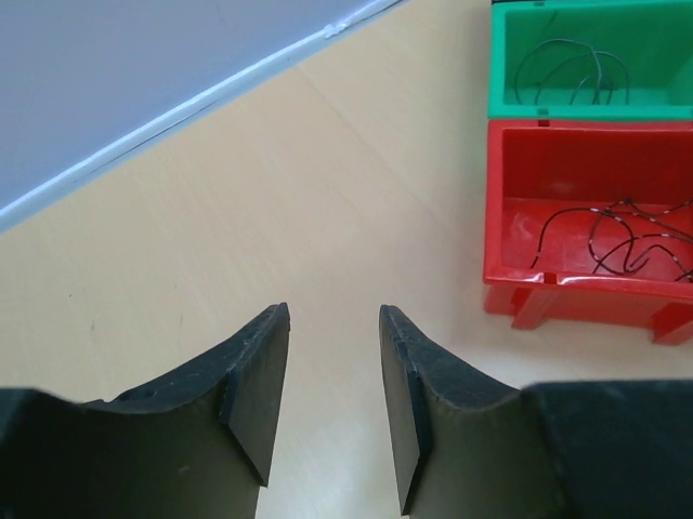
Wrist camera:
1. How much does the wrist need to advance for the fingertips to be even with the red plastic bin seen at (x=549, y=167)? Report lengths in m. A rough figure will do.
roughly 0.16 metres
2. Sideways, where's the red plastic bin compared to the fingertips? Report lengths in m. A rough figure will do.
0.15 metres right
